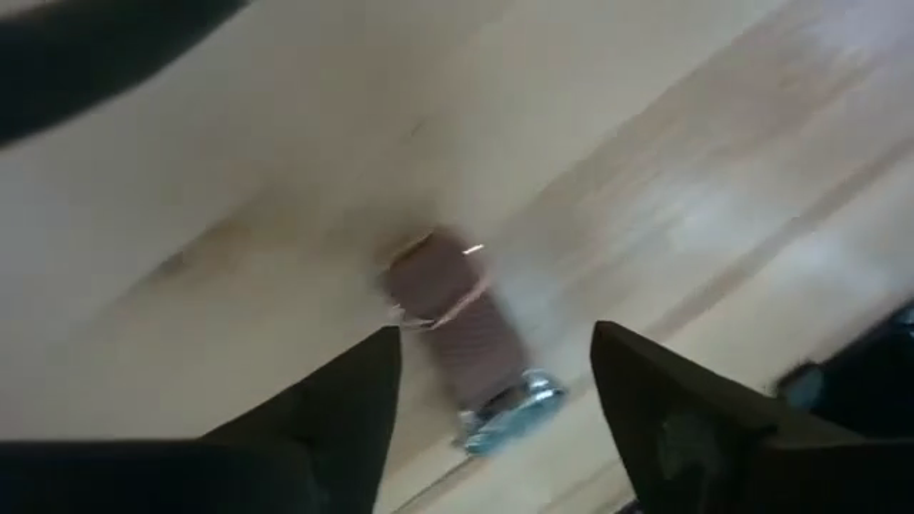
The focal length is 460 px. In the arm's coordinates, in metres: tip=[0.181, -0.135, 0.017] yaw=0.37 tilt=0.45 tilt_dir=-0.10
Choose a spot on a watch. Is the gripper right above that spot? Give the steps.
Watch: at (460, 340)
Where the gripper would land: (478, 310)
Gap right in the image ≈ -0.005 m
Gap up in the image ≈ -0.008 m
Image right, in the arm's axes = (cos(yaw), sin(yaw)) = (cos(0.37), sin(0.37)) = (0.932, 0.362)
Image up, in the arm's axes = (-sin(yaw), cos(yaw)) = (-0.362, 0.932)
Move = gap right × image right + gap up × image up = -0.005 × (0.932, 0.362) + (-0.008) × (-0.362, 0.932) = (-0.002, -0.009) m
Target = tip + move = (0.181, -0.135) + (-0.002, -0.009) = (0.179, -0.144) m
Length of the move = √((-0.002)² + (-0.009)²) = 0.009 m
Lined up (within 0.02 m)? 0.009 < 0.02, so yes
